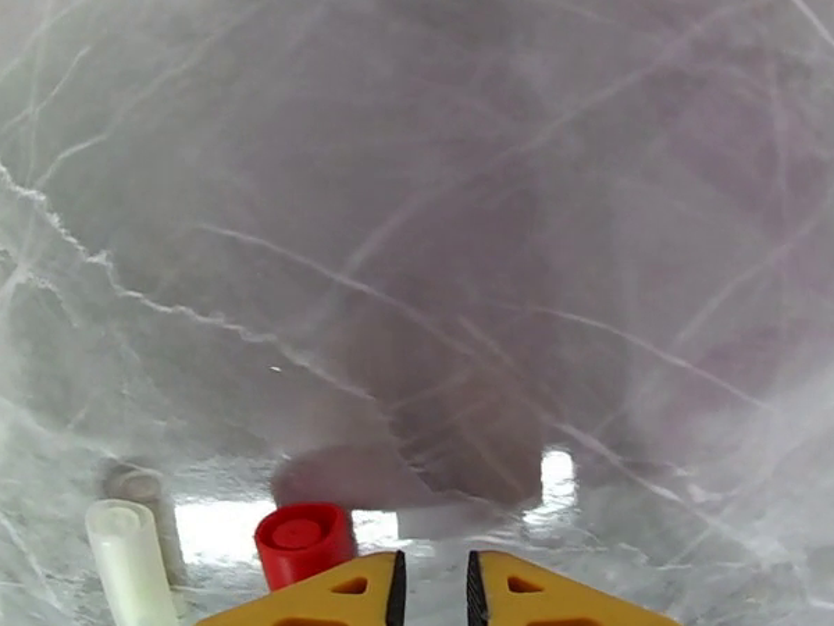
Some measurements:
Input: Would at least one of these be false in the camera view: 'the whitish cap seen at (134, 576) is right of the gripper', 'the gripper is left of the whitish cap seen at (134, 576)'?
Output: yes
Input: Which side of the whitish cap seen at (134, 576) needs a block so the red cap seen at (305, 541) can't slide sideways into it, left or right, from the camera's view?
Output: right
